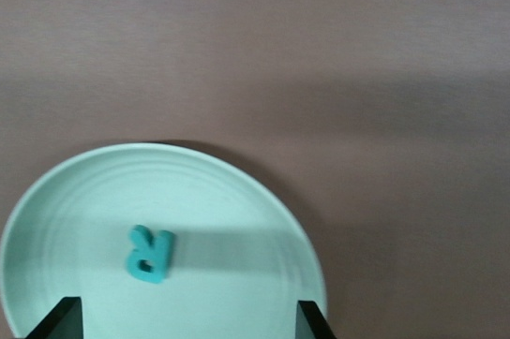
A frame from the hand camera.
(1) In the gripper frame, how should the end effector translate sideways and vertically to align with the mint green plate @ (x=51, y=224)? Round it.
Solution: Left 9 centimetres, up 3 centimetres.
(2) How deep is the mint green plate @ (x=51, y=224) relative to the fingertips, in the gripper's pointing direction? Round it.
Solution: 7 centimetres.
